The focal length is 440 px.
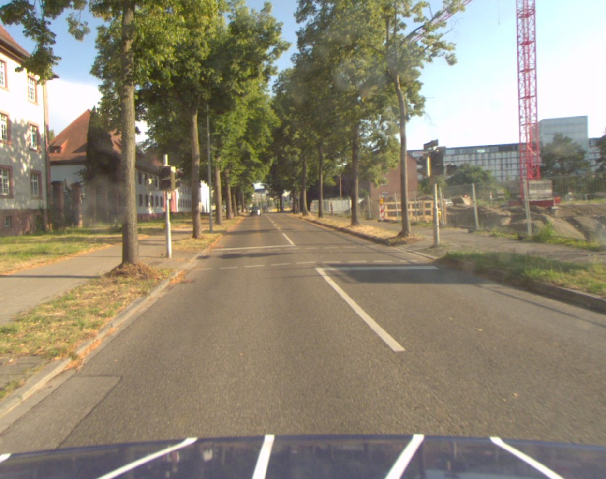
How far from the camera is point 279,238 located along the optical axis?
2122 centimetres

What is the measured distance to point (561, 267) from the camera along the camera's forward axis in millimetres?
9644

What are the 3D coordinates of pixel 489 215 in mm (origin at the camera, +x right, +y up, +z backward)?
(17492, 2420, -43227)

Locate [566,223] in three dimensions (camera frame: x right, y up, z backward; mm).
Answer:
(20683, 1353, -36675)

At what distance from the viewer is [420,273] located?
11.0 m

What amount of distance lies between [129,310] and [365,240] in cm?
1360

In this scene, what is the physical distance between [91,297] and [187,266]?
5.34 m

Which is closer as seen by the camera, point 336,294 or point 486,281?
point 336,294

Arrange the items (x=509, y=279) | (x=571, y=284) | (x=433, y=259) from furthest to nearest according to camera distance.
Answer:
(x=433, y=259) → (x=509, y=279) → (x=571, y=284)

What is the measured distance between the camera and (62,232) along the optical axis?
25585mm

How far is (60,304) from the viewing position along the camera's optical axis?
304 inches

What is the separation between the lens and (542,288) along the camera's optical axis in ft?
26.9

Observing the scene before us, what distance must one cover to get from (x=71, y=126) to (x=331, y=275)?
50880mm

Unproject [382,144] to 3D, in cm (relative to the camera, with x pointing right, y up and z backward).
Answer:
(444, 546, -2536)

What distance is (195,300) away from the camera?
8.51 meters

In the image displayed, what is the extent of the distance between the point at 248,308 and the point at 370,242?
38.6ft

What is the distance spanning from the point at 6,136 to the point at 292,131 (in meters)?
20.1

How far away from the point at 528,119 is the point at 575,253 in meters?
72.4

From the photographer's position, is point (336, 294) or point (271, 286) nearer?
point (336, 294)

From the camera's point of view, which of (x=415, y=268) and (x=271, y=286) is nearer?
(x=271, y=286)

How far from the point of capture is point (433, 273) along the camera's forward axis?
430 inches

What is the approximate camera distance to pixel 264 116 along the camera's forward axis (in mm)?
40386

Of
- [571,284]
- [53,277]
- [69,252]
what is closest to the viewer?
[571,284]
